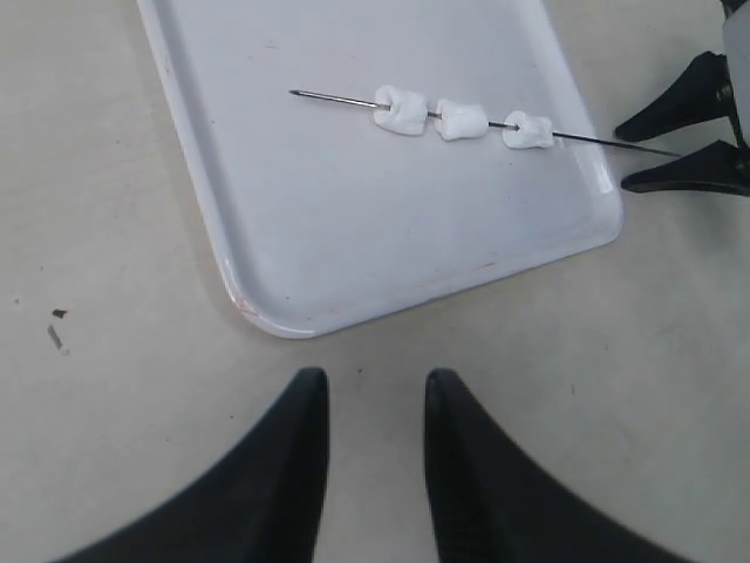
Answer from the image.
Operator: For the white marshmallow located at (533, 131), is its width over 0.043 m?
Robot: No
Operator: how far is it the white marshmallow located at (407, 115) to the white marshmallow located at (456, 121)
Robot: Roughly 0.031 m
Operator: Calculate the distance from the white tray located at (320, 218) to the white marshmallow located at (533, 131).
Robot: Roughly 0.159 m
